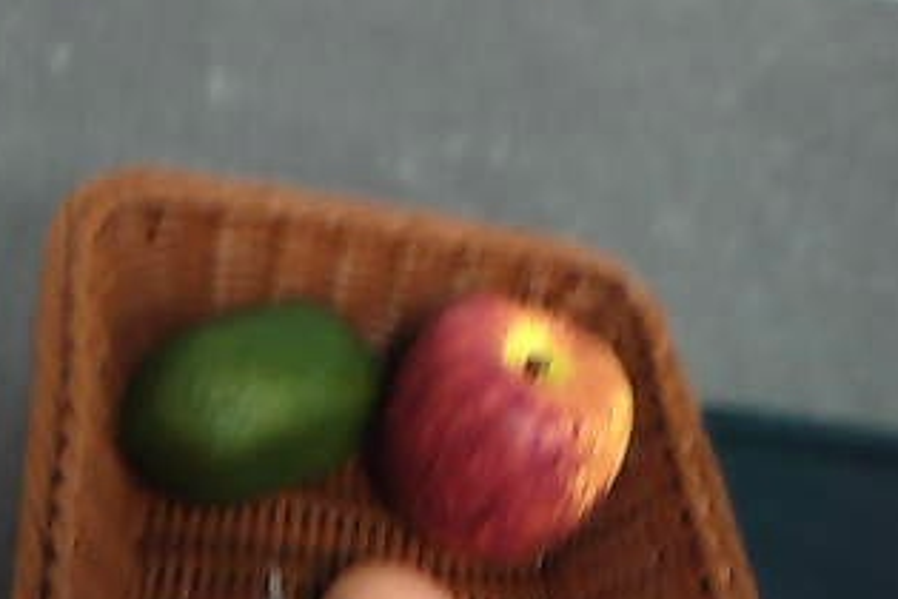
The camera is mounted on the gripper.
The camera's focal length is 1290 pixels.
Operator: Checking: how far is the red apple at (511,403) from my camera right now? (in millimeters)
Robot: 353 millimeters
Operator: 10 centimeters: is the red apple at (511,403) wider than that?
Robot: Nope
